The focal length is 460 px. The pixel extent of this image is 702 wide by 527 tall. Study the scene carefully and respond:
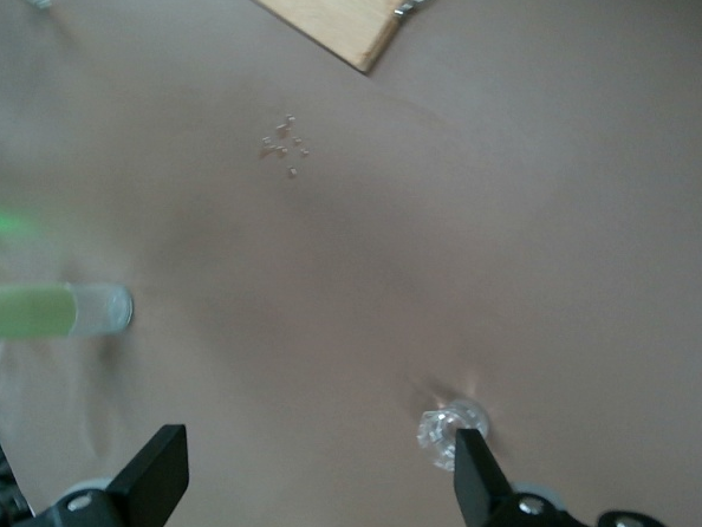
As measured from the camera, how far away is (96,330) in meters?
0.644

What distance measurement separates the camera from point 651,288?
1.162 feet

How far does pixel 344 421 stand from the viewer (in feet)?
1.591

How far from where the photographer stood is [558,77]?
1.300 feet

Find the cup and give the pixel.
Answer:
[447,428]

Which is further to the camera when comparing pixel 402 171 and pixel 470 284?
pixel 402 171

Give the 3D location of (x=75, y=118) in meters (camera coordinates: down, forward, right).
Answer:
(-0.244, 0.772, -0.465)

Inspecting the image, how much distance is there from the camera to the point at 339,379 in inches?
19.33

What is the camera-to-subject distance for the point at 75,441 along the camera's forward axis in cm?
73.3

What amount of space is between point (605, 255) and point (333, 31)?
35.6cm

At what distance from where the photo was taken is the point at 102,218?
720mm

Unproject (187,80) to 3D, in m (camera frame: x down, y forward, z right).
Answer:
(-0.253, 0.636, -0.226)

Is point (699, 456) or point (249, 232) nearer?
point (699, 456)

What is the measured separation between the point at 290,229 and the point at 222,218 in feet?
0.361

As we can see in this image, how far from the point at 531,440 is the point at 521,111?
291 mm

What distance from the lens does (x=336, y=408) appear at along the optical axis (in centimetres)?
49.1

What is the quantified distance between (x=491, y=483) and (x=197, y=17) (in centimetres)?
69.4

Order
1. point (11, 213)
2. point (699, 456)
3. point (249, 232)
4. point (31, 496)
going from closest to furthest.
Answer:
point (699, 456)
point (249, 232)
point (31, 496)
point (11, 213)
